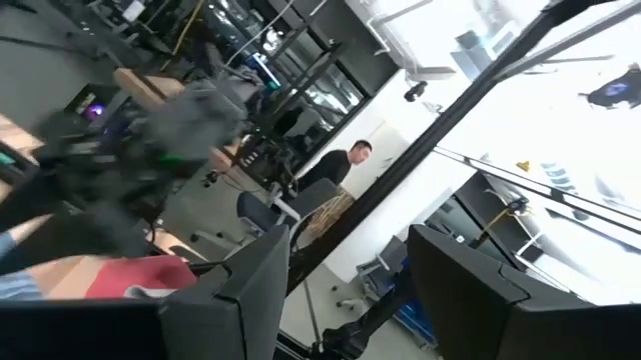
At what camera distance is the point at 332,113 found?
4.772 meters

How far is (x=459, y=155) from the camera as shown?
3474 millimetres

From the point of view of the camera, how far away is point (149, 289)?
58.5cm

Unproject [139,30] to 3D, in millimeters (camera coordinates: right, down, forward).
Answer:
(-2031, -1700, 3574)

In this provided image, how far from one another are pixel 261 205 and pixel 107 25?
287.3 centimetres

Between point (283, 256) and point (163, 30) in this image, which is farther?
point (163, 30)

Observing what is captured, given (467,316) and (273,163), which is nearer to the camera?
(467,316)

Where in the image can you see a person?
[346, 164]

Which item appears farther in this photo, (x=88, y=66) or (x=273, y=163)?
(x=88, y=66)

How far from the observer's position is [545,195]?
2.671 metres

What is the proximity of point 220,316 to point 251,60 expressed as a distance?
3543mm

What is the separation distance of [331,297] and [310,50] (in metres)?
3.279

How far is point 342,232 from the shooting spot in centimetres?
73.5

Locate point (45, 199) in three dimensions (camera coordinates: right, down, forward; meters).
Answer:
(-0.254, 0.015, 0.295)

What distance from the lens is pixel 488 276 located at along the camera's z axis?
0.069m

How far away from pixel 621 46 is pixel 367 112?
2.873m

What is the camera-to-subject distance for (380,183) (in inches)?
28.75

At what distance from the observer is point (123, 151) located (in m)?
0.306
